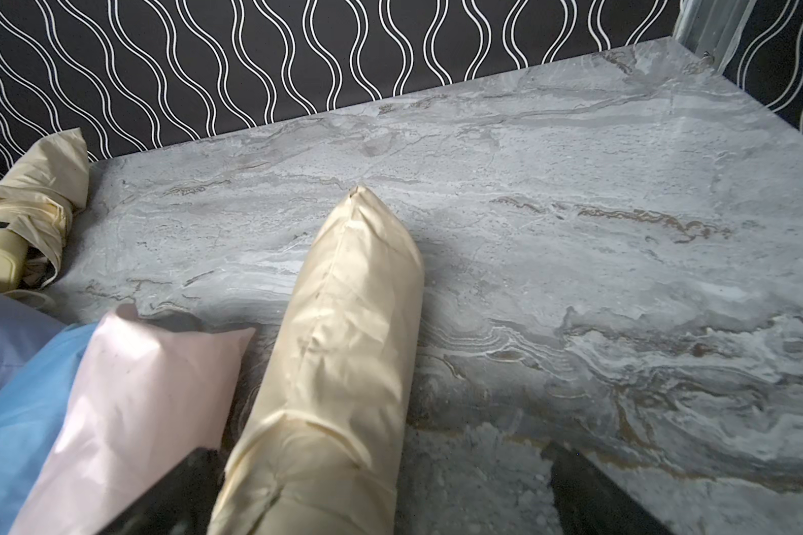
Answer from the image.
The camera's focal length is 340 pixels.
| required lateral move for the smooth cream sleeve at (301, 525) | left |
